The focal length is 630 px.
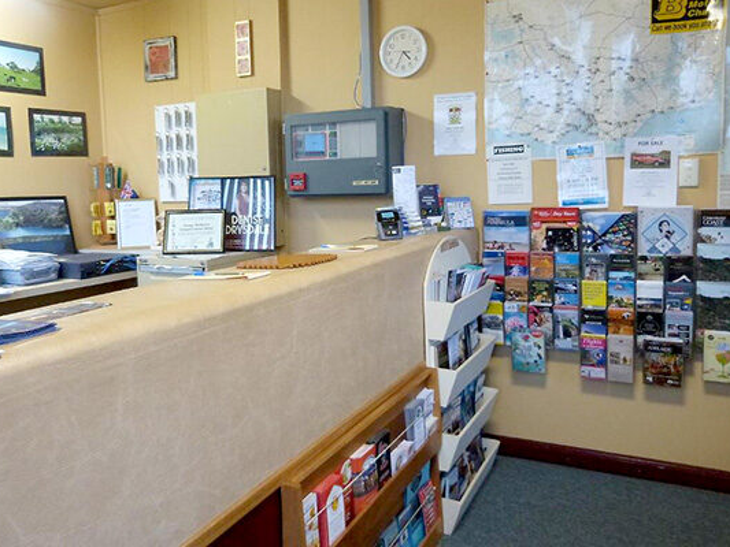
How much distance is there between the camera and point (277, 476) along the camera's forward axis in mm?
1438

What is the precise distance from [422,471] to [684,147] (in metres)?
1.71

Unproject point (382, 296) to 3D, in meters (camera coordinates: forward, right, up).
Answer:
(1.97, 0.06, -0.07)

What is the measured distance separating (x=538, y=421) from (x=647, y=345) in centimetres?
64

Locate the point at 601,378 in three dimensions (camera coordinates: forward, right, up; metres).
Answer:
(2.87, 1.07, -0.47)

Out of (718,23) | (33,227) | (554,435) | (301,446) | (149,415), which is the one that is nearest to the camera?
(149,415)

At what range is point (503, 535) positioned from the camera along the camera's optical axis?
2.42 meters

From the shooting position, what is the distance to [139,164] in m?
4.06

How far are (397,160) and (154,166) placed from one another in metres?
1.74

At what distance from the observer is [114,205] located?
3.98 metres

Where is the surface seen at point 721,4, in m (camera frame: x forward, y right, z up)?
(2.54, 1.42, 1.07)

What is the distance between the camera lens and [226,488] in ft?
4.20

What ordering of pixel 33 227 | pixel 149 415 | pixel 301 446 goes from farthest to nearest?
pixel 33 227 → pixel 301 446 → pixel 149 415

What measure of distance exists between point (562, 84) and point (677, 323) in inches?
45.5

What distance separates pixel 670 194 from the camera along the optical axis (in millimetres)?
2671

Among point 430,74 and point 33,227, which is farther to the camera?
point 33,227

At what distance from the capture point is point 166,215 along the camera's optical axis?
3.43 metres

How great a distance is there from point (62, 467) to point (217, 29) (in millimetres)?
3178

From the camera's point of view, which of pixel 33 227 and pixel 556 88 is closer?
pixel 556 88

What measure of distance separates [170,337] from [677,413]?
2.43 metres

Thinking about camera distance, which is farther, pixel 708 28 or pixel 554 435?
pixel 554 435

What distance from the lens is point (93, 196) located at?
13.5ft

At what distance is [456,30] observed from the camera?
301 centimetres
